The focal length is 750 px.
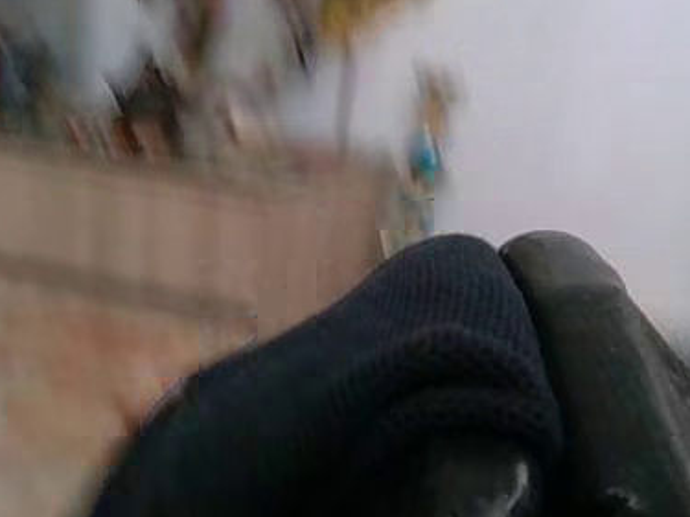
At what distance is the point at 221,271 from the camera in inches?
36.43

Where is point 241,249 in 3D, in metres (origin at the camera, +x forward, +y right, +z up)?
(0.916, -0.125, 0.011)

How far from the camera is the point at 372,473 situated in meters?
0.062

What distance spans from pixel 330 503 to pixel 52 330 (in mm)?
829

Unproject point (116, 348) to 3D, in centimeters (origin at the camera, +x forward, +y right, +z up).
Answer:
(80.8, -24.5, -9.7)

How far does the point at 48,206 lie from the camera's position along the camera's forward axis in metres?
0.973

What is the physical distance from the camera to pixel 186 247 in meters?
0.932

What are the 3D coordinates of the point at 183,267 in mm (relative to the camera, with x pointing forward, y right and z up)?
(938, -201, -12)

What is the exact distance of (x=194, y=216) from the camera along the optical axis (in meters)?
0.924

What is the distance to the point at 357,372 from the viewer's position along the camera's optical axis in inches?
2.59

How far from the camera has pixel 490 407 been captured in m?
0.060

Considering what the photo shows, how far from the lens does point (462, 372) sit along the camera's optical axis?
63 millimetres

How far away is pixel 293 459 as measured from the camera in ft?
0.216
